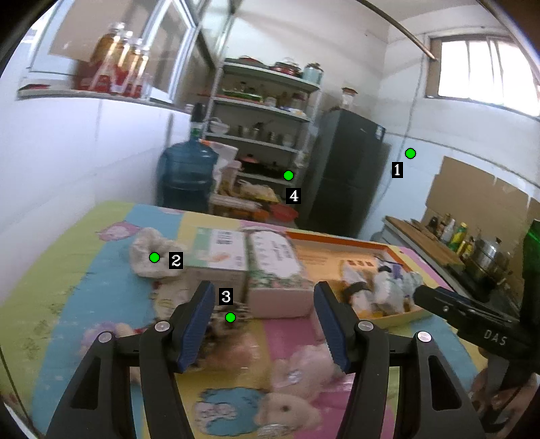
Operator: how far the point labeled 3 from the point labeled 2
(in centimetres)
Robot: 18.7
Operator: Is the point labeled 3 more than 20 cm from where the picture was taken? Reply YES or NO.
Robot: NO
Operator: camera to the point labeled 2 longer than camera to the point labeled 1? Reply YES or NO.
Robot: NO
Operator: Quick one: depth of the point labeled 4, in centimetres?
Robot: 210.0
